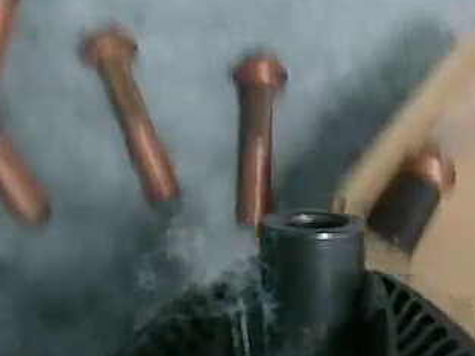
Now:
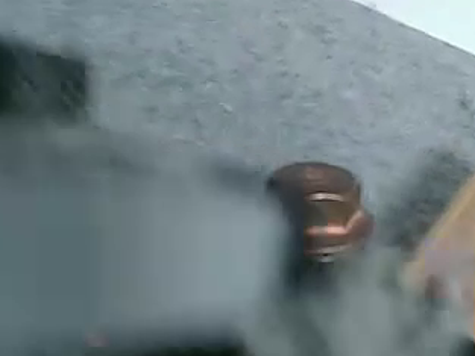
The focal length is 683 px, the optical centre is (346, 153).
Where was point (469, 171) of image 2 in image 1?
[454, 39]
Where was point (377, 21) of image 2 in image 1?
out of view
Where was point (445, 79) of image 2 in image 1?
out of view
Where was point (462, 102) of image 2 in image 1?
out of view
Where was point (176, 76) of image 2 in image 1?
out of view
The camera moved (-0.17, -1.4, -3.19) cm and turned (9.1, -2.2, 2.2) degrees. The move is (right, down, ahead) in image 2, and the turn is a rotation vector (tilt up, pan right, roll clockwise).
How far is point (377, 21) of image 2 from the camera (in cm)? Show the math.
Same point in image 1: out of view, so can't triangulate
Depth ≈ 50.8 cm
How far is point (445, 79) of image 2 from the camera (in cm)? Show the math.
Same point in image 1: out of view, so can't triangulate
Depth ≈ 46.3 cm
